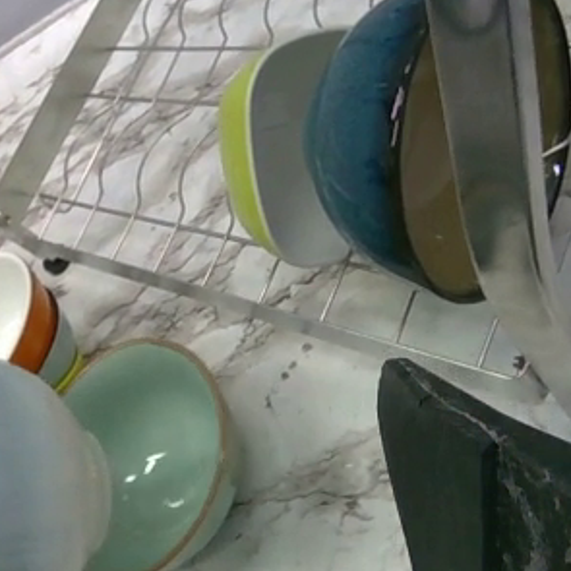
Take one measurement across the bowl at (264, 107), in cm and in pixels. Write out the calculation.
Real size ≈ 8.9 cm
Edge pixels: (282, 43), (284, 258)
Size in the image = sqrt((284 - 282)^2 + (258 - 43)^2) = 215 px
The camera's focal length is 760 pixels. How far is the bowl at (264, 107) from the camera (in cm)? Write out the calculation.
Distance = focal length * real size / size in the image = 760 * 8.9 / 215 = 31.5 cm
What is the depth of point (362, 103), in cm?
24.6
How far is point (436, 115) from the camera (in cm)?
24.4
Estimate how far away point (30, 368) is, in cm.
40.8
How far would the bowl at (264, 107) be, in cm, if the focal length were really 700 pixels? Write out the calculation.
Distance = focal length * real size / size in the image = 700 * 8.9 / 215 = 29.0 cm
